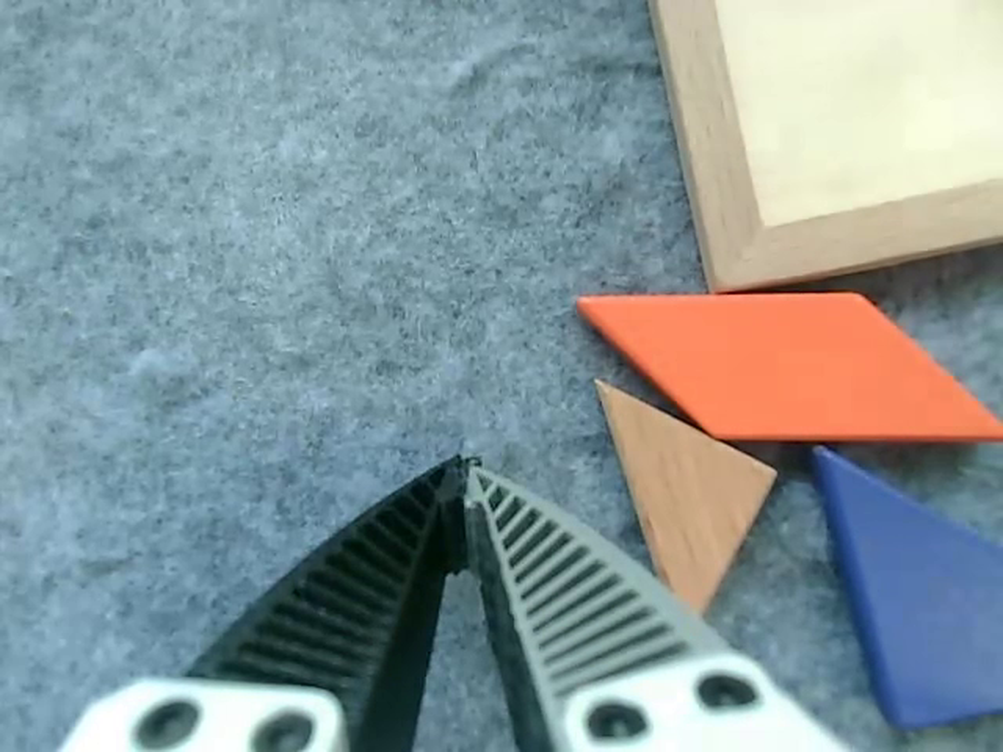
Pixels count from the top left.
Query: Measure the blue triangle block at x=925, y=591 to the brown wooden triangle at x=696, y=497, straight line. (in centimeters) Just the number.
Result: 3.8
